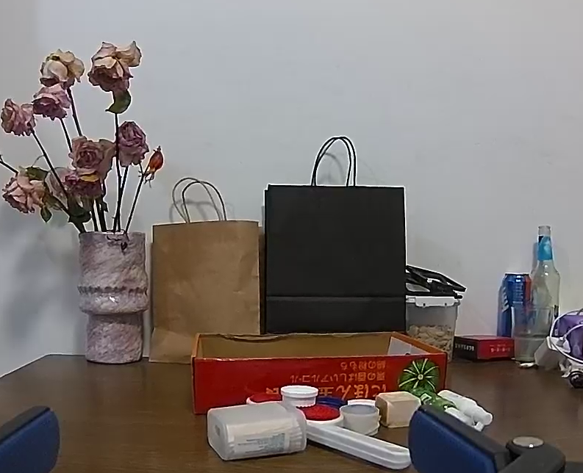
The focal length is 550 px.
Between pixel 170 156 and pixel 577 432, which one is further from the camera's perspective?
pixel 170 156

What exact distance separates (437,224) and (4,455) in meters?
1.060

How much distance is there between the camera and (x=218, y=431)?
48.1 centimetres

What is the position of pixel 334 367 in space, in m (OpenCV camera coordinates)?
(0.053, 0.157, 0.650)

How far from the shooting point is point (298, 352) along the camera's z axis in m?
0.867

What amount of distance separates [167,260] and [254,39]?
1.594 ft

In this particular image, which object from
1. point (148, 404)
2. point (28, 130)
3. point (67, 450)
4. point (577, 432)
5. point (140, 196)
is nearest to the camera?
point (67, 450)

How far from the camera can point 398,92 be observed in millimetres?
1098

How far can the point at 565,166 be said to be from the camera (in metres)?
1.118

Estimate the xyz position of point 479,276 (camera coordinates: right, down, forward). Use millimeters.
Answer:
(393, 78, 1096)

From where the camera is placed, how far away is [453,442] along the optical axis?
0.115 m

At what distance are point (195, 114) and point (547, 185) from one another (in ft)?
2.509

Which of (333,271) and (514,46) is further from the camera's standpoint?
(514,46)

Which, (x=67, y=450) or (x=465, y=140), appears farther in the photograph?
(x=465, y=140)

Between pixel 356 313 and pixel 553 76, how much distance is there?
72.9cm

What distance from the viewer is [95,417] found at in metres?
0.599

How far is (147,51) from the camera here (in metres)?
1.066

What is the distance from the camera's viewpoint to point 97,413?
617 mm

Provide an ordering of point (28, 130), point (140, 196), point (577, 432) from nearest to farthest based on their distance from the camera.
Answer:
point (577, 432), point (28, 130), point (140, 196)

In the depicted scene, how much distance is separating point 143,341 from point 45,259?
270 mm

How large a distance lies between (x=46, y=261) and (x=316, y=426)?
0.744 metres

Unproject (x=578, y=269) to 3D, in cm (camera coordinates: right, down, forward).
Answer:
(64.6, 6.4, 111.2)

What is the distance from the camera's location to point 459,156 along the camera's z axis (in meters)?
1.102
